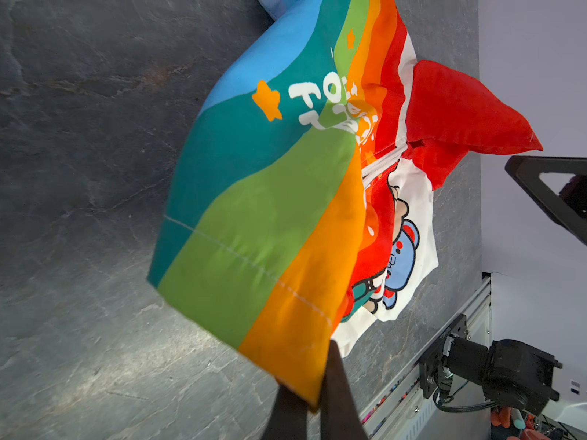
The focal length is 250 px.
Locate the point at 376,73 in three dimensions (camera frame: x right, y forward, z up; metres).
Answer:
(0.098, 0.283, 0.162)

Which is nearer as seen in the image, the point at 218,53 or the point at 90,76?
the point at 90,76

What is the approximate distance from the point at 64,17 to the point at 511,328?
0.939 m

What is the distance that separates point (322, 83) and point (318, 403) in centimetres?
18.2

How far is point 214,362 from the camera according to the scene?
19.6 centimetres

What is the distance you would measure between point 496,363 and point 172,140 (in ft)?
1.687

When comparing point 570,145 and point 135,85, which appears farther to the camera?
point 570,145

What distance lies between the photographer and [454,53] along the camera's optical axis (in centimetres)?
46.0

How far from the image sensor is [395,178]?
1.010 feet

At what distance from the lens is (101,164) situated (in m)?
0.152

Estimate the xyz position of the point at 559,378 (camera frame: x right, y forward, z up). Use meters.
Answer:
(0.377, 0.328, -0.210)

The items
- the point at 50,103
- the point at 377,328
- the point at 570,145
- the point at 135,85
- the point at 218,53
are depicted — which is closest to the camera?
the point at 50,103

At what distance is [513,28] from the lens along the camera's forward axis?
533mm

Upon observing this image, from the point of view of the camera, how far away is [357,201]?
0.096 meters

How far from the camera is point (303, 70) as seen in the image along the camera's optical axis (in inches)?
6.45

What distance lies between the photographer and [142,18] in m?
0.161

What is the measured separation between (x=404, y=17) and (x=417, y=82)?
0.390 ft
